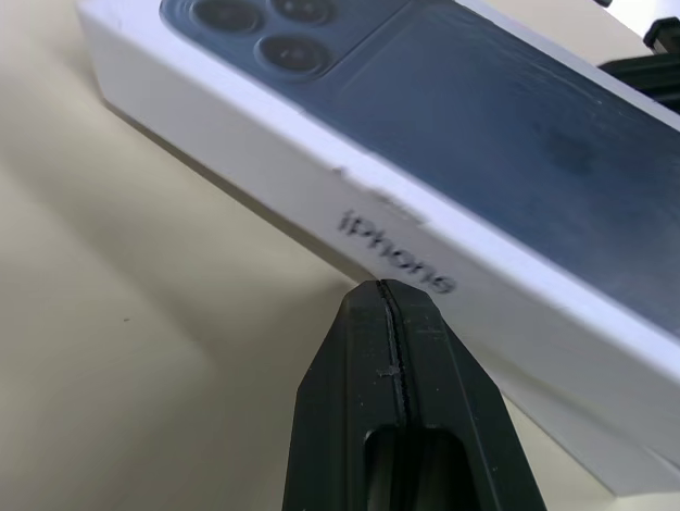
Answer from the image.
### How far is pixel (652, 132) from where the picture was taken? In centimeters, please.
It's roughly 12.2 centimeters from the lens.

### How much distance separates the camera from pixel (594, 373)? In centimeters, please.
Approximately 8.4 centimeters.

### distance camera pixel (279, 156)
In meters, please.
Approximately 0.091 meters.

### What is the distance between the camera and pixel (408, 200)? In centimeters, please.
Estimated at 8.3 centimeters.

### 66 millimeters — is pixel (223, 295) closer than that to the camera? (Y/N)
N

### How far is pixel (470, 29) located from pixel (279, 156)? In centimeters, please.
My estimate is 7.5 centimeters.

